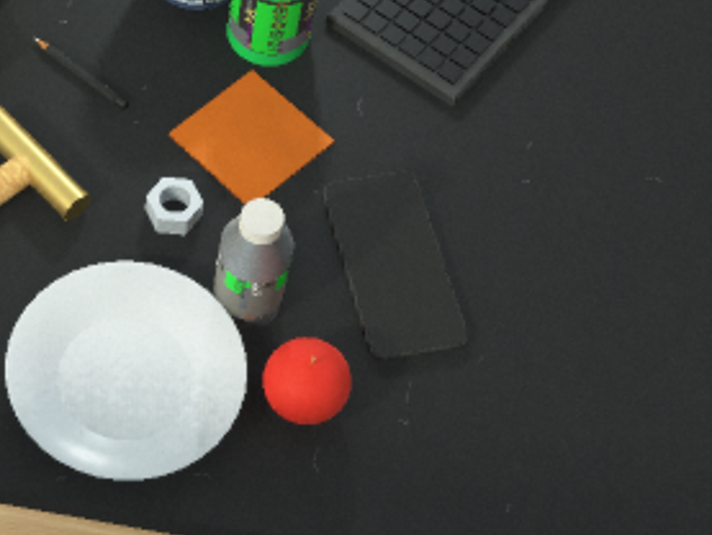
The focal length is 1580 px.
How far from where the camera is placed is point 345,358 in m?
1.197

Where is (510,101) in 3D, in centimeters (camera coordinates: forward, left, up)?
(133.5, -12.3, 13.6)

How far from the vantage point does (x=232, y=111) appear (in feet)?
4.223

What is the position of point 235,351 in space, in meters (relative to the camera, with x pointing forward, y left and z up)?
(1.162, 0.088, -0.061)

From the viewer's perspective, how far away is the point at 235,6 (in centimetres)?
128.2

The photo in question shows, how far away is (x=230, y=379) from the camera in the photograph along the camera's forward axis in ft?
3.786

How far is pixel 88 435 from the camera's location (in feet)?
3.700

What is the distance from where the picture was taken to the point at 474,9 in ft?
4.460

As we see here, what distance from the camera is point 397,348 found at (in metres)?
1.199

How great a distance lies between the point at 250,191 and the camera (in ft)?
4.109

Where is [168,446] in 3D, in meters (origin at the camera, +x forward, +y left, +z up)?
(1.129, 0.133, -0.129)

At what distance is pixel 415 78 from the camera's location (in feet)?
4.348
